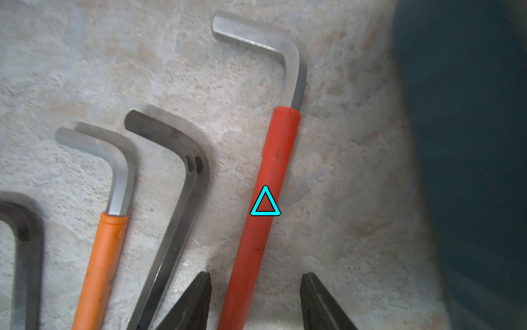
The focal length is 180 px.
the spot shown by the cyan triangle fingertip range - 4.0 centimetres
